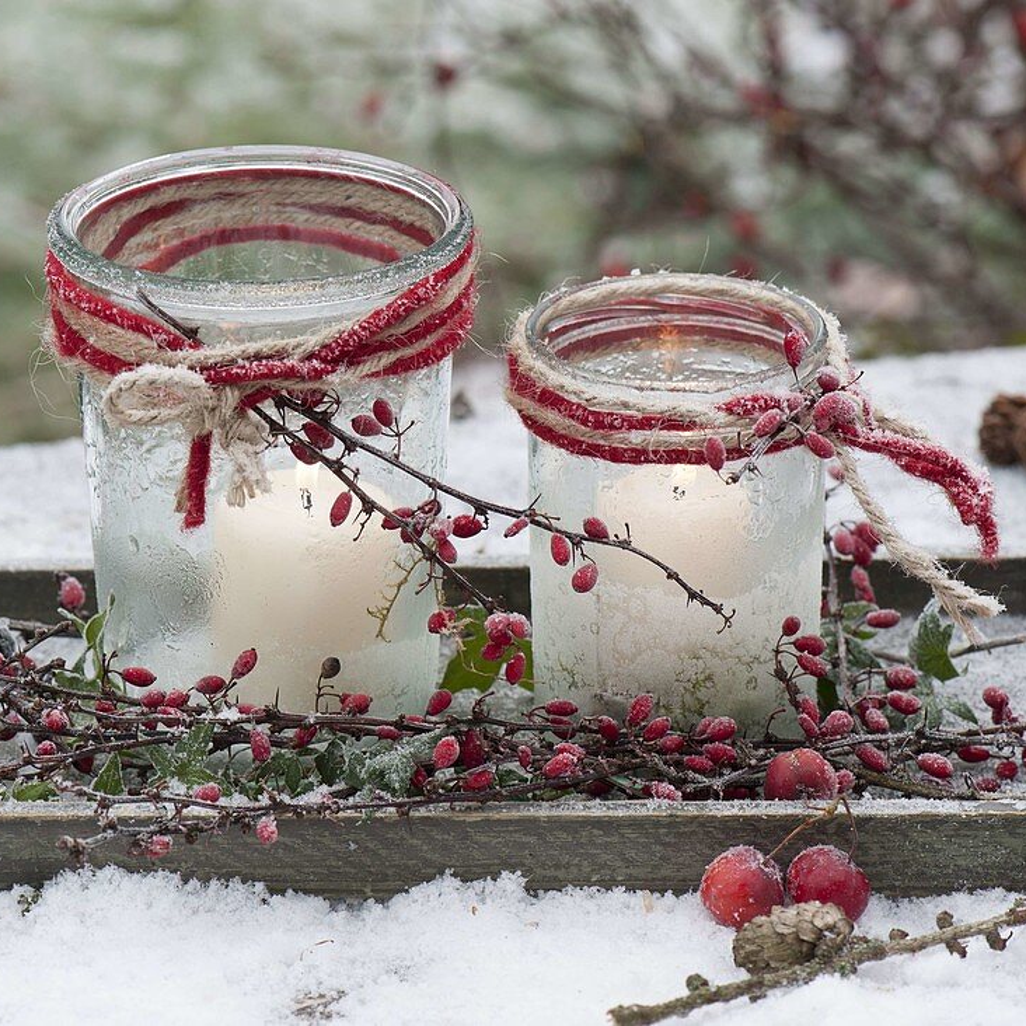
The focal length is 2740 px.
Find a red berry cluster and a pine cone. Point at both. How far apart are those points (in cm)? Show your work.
Red berry cluster: at (767, 887), depth ~ 76.0 cm
Pine cone: at (789, 936), depth ~ 74.4 cm
Gap in the image plane ~ 1.2 cm
Depth gap = 76.0 - 74.4 = 1.6 cm
Distance = sqrt(gap in the image plane**2 + depth gap**2) = sqrt(1.2**2 + 1.6**2) = 2.0 cm
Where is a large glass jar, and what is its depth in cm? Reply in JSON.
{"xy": [281, 536], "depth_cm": 80.3}
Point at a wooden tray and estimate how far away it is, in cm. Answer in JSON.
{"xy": [548, 831], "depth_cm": 77.8}
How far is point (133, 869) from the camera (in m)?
0.790
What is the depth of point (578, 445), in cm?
79.3
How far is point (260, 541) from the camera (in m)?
0.804
